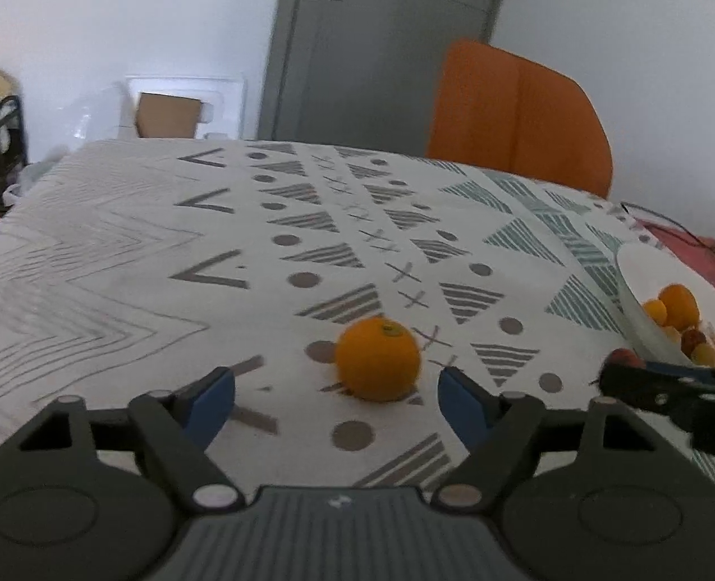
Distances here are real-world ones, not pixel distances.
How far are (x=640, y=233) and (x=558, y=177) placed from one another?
0.371 metres

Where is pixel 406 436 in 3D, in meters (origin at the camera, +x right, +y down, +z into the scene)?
(0.022, 0.064, 0.176)

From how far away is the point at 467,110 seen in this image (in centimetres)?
64.7

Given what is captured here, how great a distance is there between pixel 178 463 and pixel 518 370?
7.96 inches

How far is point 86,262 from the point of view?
20.7 centimetres

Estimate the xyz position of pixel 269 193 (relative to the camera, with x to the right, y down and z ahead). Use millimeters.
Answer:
(-68, -76, 315)

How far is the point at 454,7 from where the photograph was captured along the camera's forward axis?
136.7 centimetres

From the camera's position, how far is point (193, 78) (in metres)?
1.305

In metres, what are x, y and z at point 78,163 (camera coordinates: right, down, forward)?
(-0.248, -0.112, 0.299)

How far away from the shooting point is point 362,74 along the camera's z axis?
147.7 cm

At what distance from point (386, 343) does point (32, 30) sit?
1.739 metres

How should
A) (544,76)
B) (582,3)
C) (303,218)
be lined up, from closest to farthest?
(303,218) → (544,76) → (582,3)

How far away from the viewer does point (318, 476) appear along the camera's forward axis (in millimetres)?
151

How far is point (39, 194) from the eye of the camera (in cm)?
25.1

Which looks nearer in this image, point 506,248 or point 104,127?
point 506,248

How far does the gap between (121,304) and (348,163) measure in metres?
0.270

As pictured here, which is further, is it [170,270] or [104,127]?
[104,127]

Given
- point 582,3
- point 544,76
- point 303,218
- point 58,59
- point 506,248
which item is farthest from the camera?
point 58,59

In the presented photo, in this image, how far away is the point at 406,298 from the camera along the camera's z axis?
24.7cm

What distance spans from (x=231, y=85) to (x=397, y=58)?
652 mm

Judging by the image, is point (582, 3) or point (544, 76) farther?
point (582, 3)

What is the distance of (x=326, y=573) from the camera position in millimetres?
45
